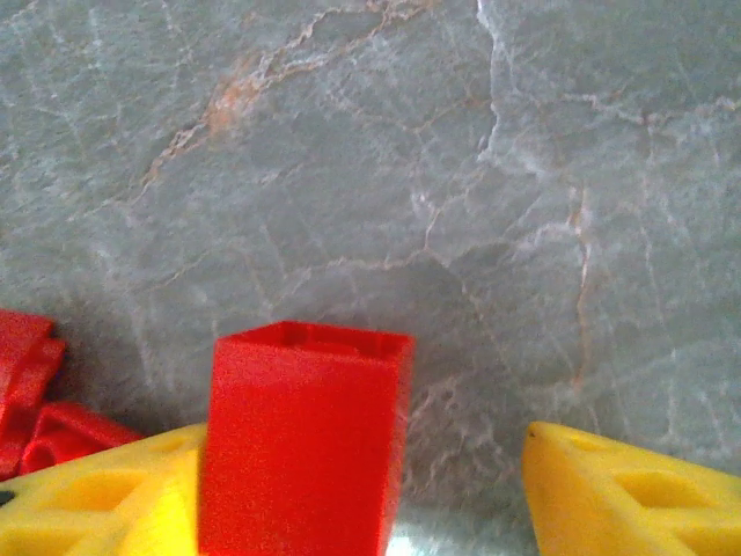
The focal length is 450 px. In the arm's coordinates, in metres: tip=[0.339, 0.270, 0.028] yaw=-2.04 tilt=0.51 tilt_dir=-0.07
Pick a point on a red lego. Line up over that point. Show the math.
Red lego: pixel (302, 474)
Going straight down, the gripper lands at: (377, 444)
Offset right in the picture ≈ -0.007 m
Offset up in the picture ≈ 0.003 m
Picture right, in the arm's axes = (cos(yaw), sin(yaw)) = (cos(-2.04), sin(-2.04)) = (-0.452, -0.892)
Picture up, in the arm's axes = (-sin(yaw), cos(yaw)) = (0.892, -0.452)
Move = offset right · picture right + offset up · picture up = -0.007 · (-0.452, -0.892) + 0.003 · (0.892, -0.452) = (0.006, 0.005) m
Target = tip + move = (0.339, 0.270) + (0.006, 0.005) = (0.345, 0.275) m
Length of the move = √(0.006² + 0.005²) = 0.008 m
Lined up to begin with (within 0.02 m)? 0.008 < 0.02, so yes
